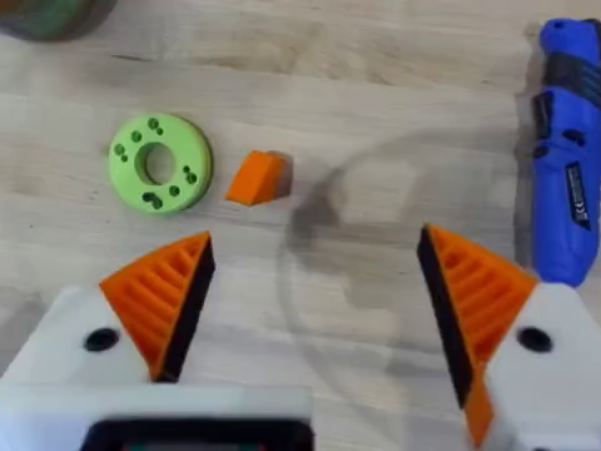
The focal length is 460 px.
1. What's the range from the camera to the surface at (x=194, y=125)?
~41.1 cm.
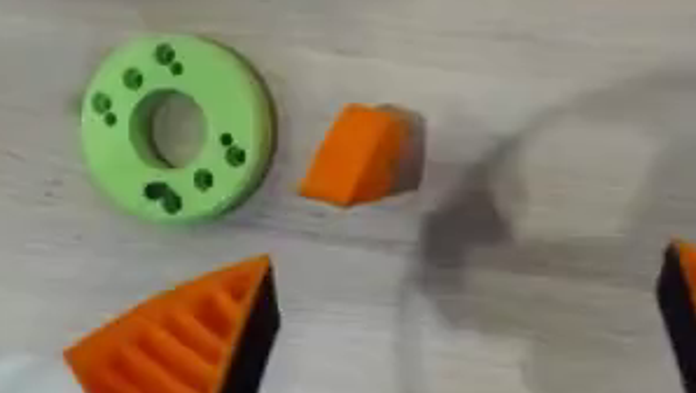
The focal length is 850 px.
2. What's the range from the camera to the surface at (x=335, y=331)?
~41.9 cm.
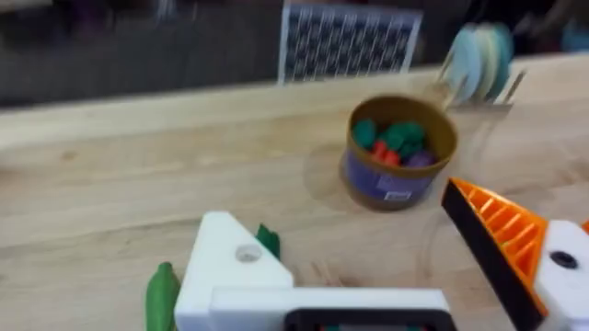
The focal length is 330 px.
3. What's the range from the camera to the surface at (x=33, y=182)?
~49.2 cm.
